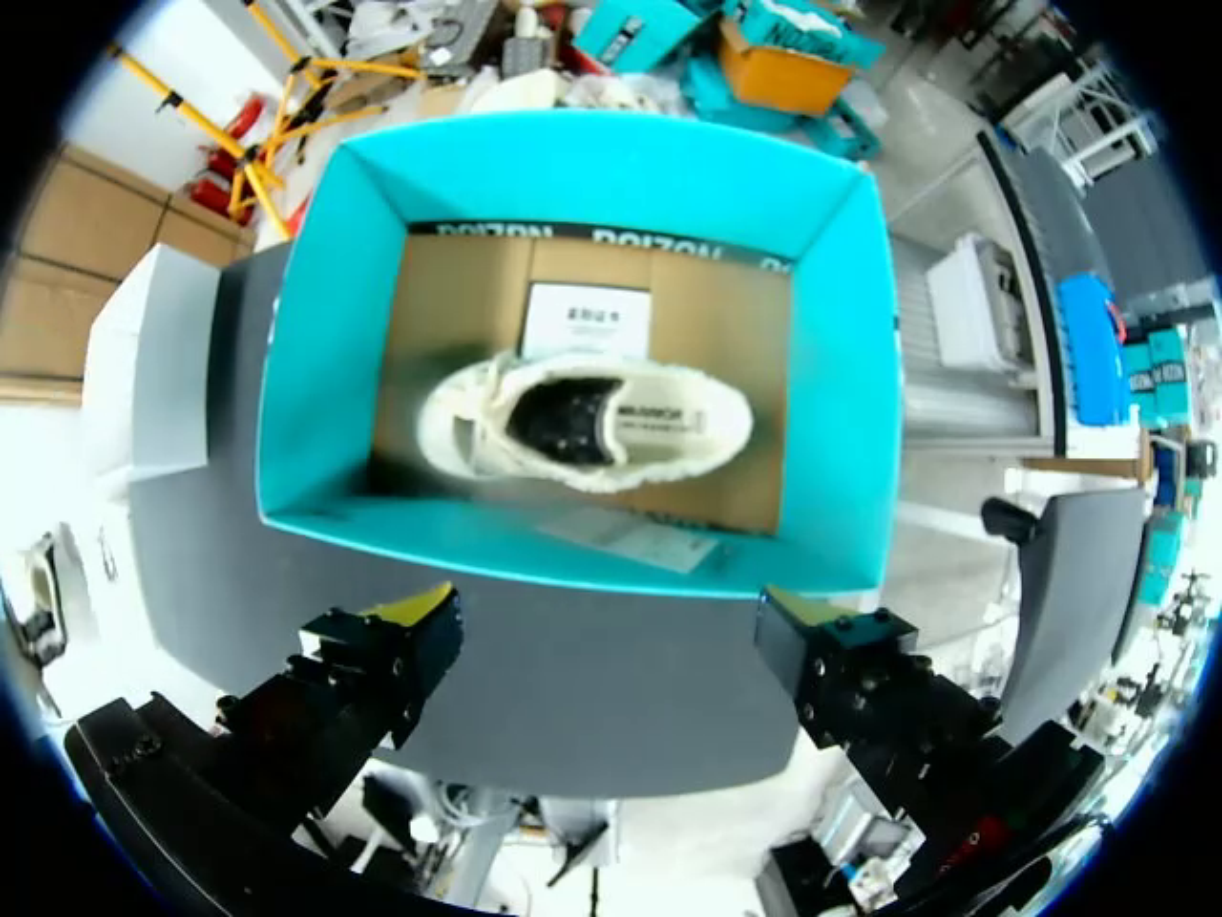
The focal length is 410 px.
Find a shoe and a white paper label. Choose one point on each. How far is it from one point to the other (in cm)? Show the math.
Shoe: at (587, 421), depth ≈ 26.0 cm
White paper label: at (569, 316), depth ≈ 34.0 cm
Gap across the image ≈ 10.1 cm
Depth gap = 34.0 − 26.0 = 8.0 cm
Straight-line distance = √(gap across the image² + depth gap²) = √(10.1² + 8.0²) = 12.9 cm
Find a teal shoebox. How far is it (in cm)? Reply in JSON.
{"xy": [652, 180], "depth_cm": 25.1}
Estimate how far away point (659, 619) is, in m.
0.346
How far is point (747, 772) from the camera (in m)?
0.350
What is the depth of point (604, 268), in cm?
33.9
